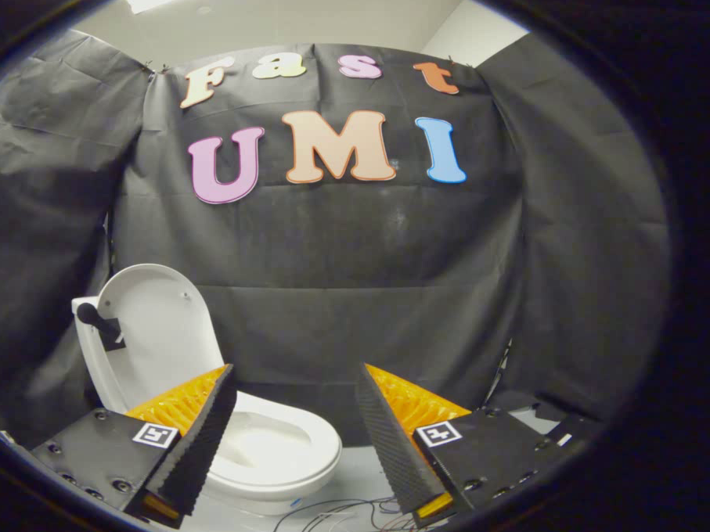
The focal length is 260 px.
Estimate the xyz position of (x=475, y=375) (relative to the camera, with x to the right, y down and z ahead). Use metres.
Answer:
(0.522, 0.497, 0.884)

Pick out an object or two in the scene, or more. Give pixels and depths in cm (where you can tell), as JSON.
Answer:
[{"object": "white ceramic toilet bowl", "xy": [272, 448], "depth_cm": 45.7}, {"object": "white oval plastic toilet lid", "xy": [159, 332], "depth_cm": 45.2}, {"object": "black cloth wall", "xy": [344, 276], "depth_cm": 81.4}, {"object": "pale floor", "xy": [355, 469]}, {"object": "white tank", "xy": [87, 347], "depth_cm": 29.3}]

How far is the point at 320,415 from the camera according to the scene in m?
0.81

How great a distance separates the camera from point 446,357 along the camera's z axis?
84.9cm

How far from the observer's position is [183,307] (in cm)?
54.4

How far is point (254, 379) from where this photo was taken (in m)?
0.78

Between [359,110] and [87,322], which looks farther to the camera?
[359,110]

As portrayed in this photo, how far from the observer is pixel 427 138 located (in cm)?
80.2

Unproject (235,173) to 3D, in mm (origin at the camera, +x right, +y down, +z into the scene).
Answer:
(-381, -361, 734)

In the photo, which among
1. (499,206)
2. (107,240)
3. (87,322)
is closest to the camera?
(87,322)

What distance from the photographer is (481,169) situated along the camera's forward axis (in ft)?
2.76

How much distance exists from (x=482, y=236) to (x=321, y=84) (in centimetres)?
87.3

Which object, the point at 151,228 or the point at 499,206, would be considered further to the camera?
the point at 499,206

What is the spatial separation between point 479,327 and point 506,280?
0.23 m

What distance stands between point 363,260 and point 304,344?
1.219ft

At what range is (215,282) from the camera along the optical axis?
29.98 inches

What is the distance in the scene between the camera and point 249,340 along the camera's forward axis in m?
0.78

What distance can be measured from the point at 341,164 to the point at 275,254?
393 mm
